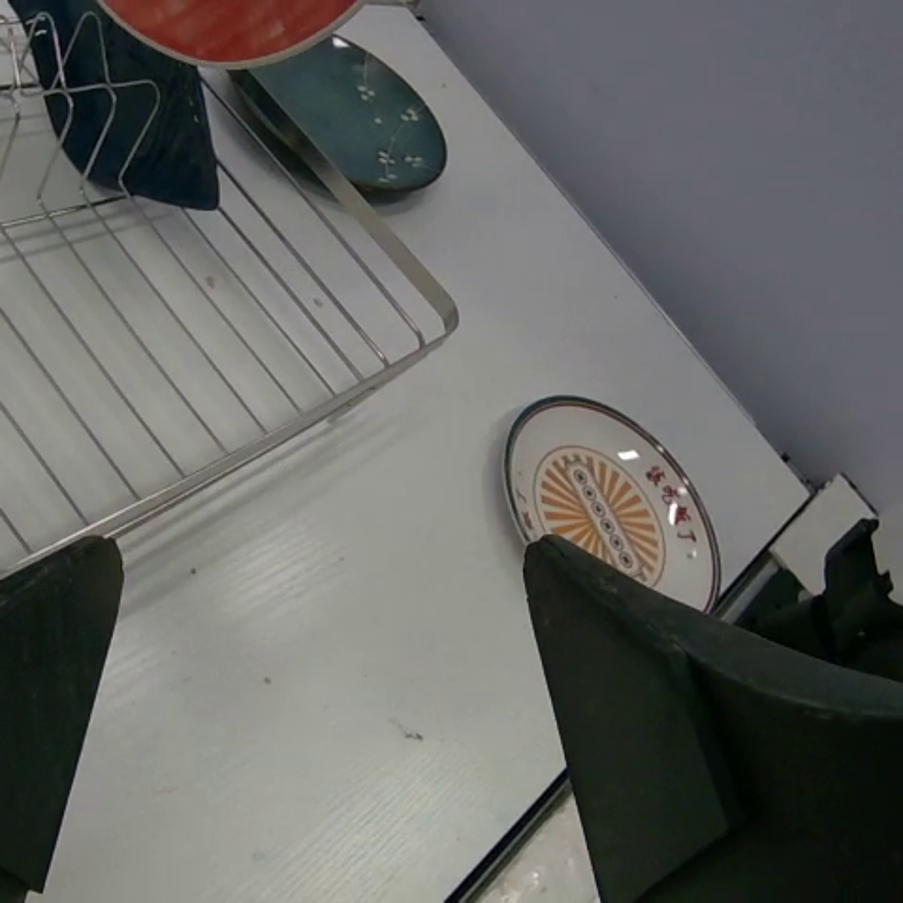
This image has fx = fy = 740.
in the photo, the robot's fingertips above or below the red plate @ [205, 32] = below
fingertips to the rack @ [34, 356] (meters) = 0.318
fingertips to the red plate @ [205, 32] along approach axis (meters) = 0.290
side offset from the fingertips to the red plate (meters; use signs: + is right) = -0.061
